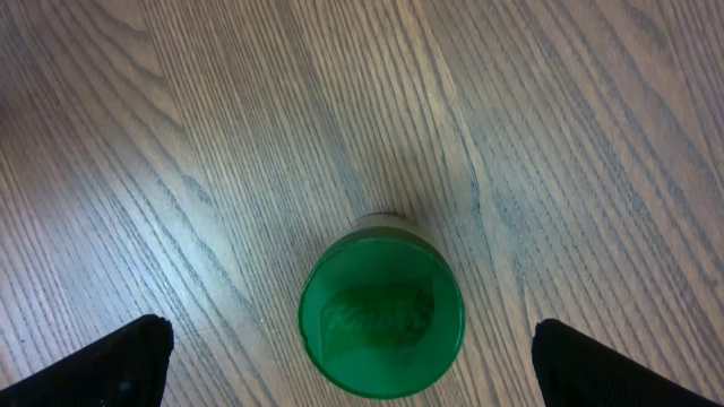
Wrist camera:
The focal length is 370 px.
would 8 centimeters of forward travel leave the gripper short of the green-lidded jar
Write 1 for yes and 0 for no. 0
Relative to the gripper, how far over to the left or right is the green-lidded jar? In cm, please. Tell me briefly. Roughly 0.8 centimeters right for the green-lidded jar.
